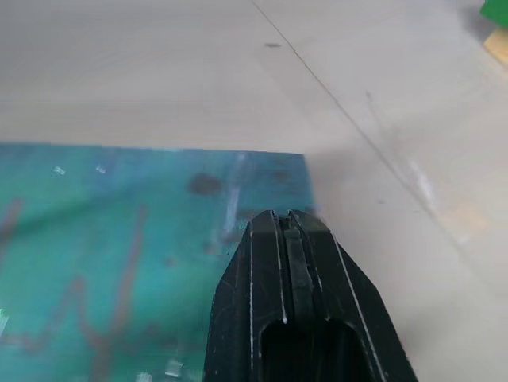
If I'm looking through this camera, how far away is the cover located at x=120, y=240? 10.2 centimeters.
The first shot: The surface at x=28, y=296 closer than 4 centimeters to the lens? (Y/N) N.
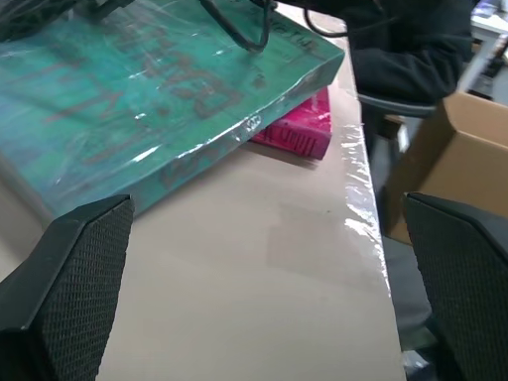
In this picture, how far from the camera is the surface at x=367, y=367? 17.6 centimeters.
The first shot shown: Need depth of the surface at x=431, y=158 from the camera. 18.2 centimeters.
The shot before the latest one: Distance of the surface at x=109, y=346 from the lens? 8.5 centimeters.
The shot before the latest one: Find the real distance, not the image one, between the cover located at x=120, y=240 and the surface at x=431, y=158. 17.2 centimeters.
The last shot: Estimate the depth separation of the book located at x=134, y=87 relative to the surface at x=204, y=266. 3.8 centimeters.
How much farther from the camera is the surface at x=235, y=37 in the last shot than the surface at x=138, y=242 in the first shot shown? 16.6 centimeters.
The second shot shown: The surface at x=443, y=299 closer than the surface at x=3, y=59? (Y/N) Y.
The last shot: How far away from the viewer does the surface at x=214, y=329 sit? 16.9 centimeters.
